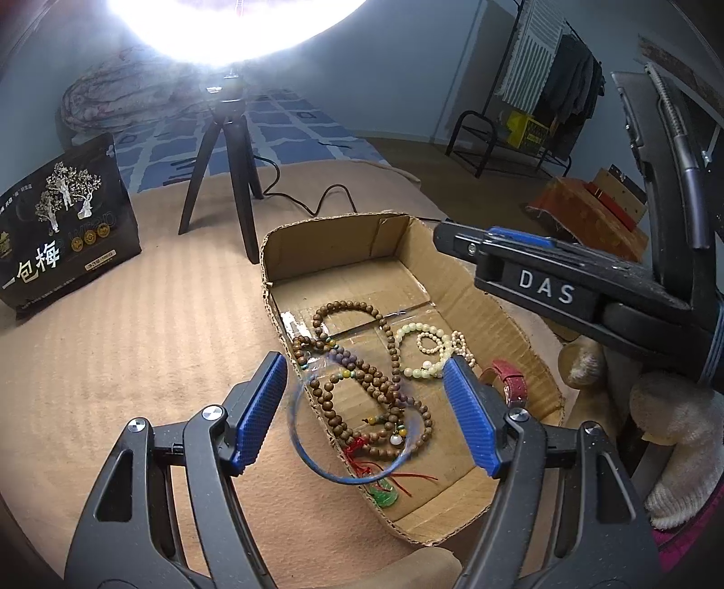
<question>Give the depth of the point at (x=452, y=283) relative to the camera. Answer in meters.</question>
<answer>The point at (x=452, y=283) sits 0.273 meters from the camera.</answer>
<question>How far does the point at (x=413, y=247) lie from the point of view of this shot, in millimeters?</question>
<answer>Seen from the camera, the point at (x=413, y=247) lies at a depth of 308 millimeters.</answer>
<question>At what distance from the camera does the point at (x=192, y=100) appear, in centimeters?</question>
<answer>The point at (x=192, y=100) appears at a camera distance of 66.6 centimeters.</answer>
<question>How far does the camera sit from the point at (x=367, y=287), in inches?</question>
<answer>The range from the camera to the point at (x=367, y=287) is 11.5 inches.</answer>
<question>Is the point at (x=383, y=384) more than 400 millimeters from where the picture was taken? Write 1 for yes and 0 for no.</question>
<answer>0</answer>
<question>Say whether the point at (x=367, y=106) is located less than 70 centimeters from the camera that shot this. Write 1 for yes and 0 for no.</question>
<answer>0</answer>
